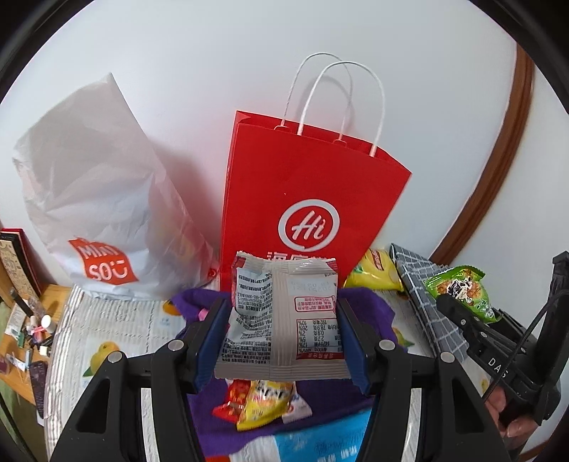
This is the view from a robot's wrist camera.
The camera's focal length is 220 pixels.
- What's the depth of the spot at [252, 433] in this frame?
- 17.3 cm
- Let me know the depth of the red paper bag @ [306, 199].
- 26.0 cm
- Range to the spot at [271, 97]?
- 25.7 cm
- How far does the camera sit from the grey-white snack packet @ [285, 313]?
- 10.4 cm
